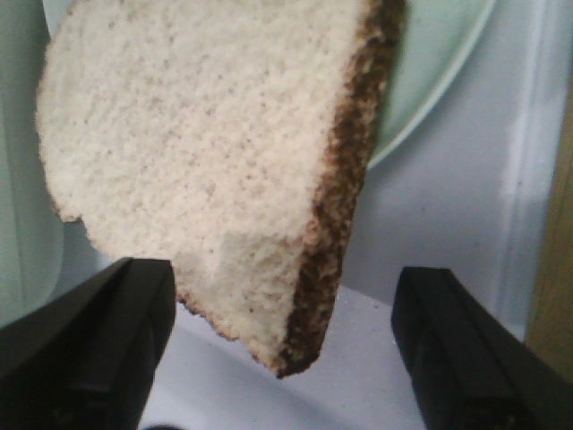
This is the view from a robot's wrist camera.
[INFO] camera proximity point column 255, row 51 vs point column 206, row 350: point column 255, row 51
[INFO] viewer distance to point column 78, row 361 (cm): 7.4
[INFO] Distance (point column 283, row 74, point column 255, row 51) (cm): 1.2
[INFO] more distant of point column 9, row 210 / point column 120, row 412: point column 9, row 210
[INFO] point column 283, row 74 range from camera (cm): 12.1
[INFO] line length point column 50, row 18 to point column 206, row 350 (cm): 15.8
